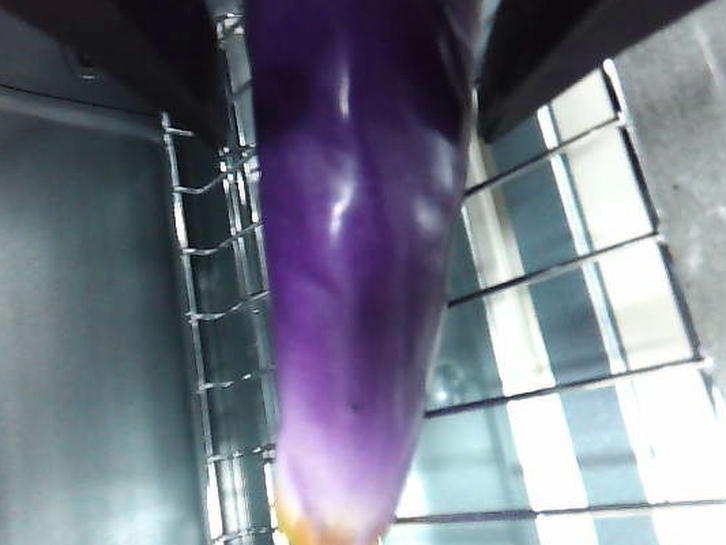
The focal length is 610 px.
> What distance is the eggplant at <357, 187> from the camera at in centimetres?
11.3 cm.
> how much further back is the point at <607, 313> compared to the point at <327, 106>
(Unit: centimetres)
8.0 cm.
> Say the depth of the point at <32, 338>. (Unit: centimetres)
24.9 cm.
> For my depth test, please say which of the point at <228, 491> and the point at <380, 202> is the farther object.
The point at <228, 491>.
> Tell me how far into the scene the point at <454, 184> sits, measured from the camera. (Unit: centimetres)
12.4 cm.
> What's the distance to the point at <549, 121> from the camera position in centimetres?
21.0 cm.
